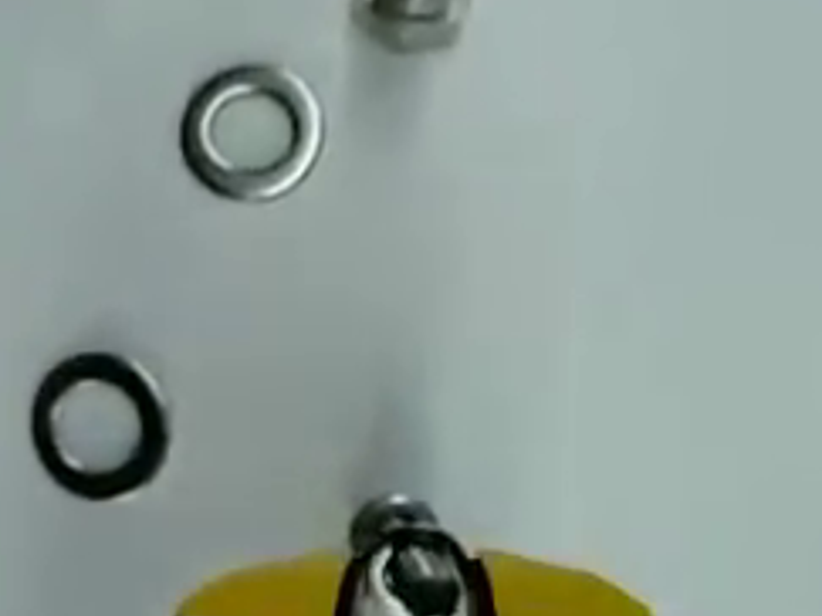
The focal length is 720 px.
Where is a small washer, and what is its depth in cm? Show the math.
Pixel: (279, 86)
Opposite edges: (184, 133), (323, 133)
Size in pixels = 323 - 184 = 139 px
Physical size: about 3.5 cm
Distance from the camera = focal length * physical size / size in pixels = 720 * 3.5 / 139 = 18.1 cm
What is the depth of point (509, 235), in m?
0.18
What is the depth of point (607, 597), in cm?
8.5
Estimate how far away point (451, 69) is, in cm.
18.6
